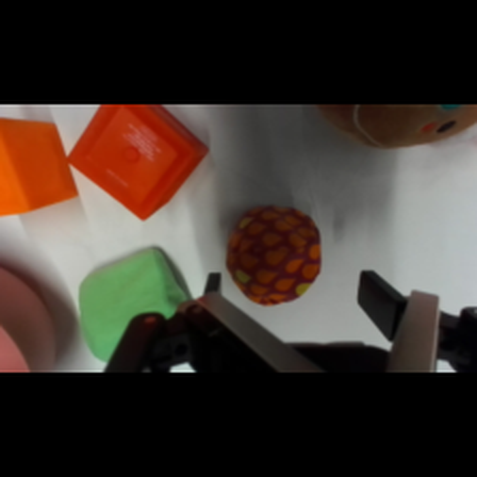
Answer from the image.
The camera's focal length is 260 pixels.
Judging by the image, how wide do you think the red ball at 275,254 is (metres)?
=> 0.061
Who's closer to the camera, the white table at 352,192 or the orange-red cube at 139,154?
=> orange-red cube
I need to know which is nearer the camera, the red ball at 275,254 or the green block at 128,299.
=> red ball
